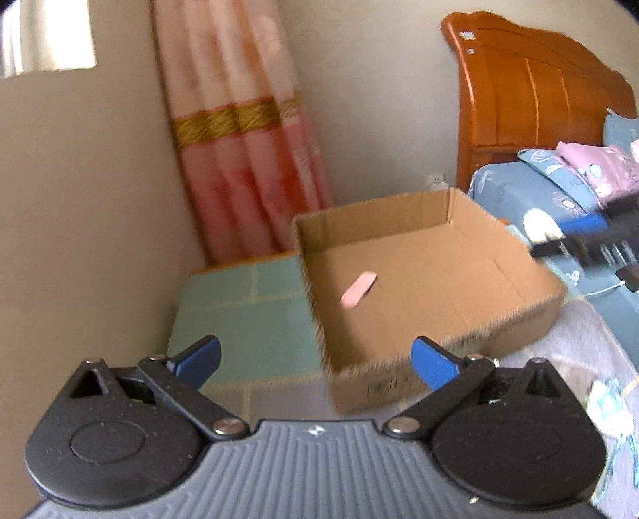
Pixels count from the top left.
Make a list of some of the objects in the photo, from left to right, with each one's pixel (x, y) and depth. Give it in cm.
- pink curtain: [250, 159], 59.7 cm
- pink eraser: [352, 295], 33.7 cm
- cardboard box: [450, 273], 35.0 cm

